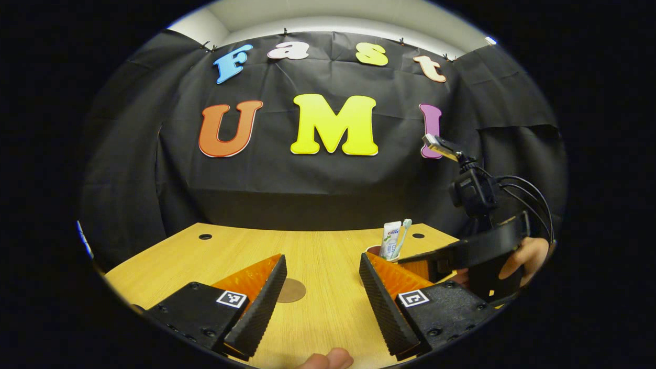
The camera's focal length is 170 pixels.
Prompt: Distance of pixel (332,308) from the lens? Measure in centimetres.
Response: Approximately 22.9 centimetres.

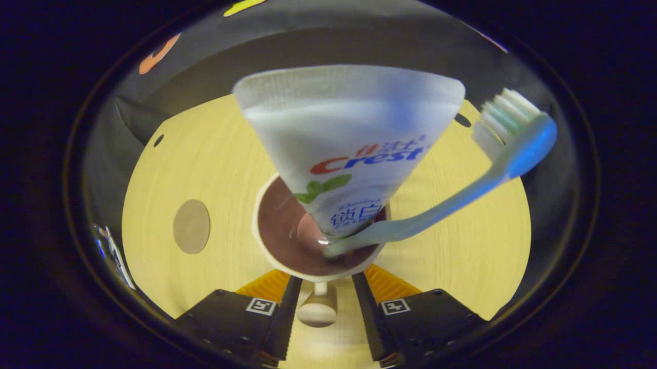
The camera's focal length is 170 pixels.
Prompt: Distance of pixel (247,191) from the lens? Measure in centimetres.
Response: Approximately 20.0 centimetres.

